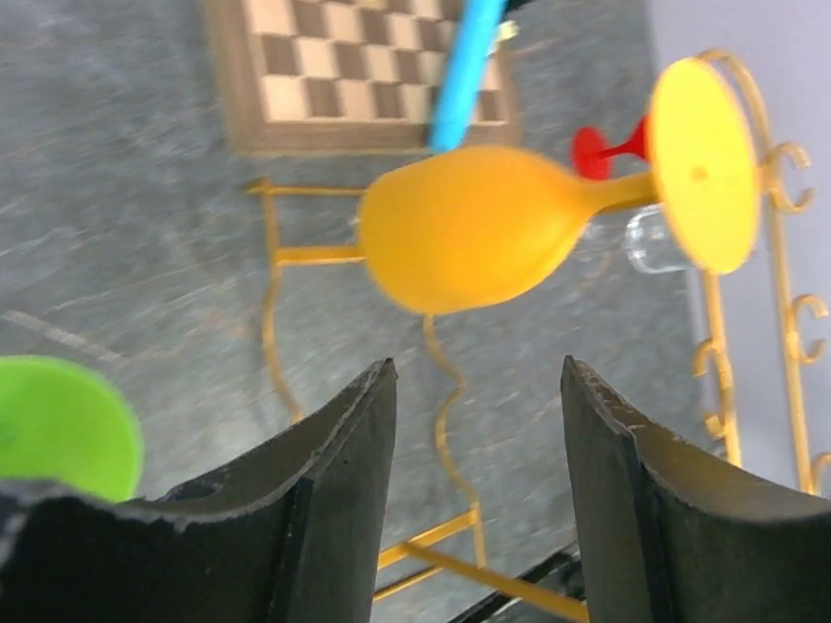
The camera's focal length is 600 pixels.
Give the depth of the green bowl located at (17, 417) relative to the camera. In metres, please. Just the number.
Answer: 0.243
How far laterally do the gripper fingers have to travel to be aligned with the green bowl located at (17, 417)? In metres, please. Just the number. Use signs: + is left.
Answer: 0.191
